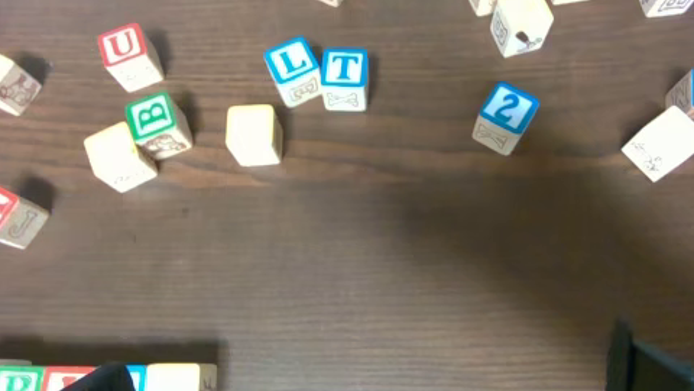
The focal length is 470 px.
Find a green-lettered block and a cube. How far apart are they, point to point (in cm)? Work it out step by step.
Green-lettered block: at (156, 119), depth ≈ 30.7 cm
Cube: at (288, 58), depth ≈ 31.6 cm
Offset across the image ≈ 9.5 cm
Depth offset = 31.6 - 30.7 = 0.9 cm
Distance = √(offset across the image² + depth offset²) = √(9.5² + 0.9²) = 9.5 cm
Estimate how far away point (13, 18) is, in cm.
37.8
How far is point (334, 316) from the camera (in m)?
0.292
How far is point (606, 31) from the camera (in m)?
0.346
